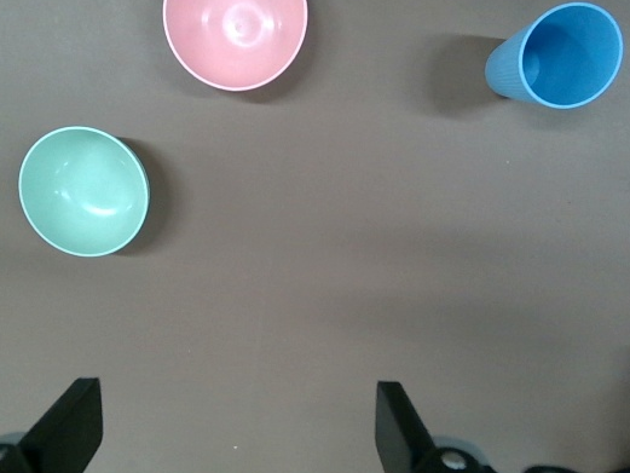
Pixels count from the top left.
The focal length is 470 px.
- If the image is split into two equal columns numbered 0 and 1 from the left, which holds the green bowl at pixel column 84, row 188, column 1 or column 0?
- column 0
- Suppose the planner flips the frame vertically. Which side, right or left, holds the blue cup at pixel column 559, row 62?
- right
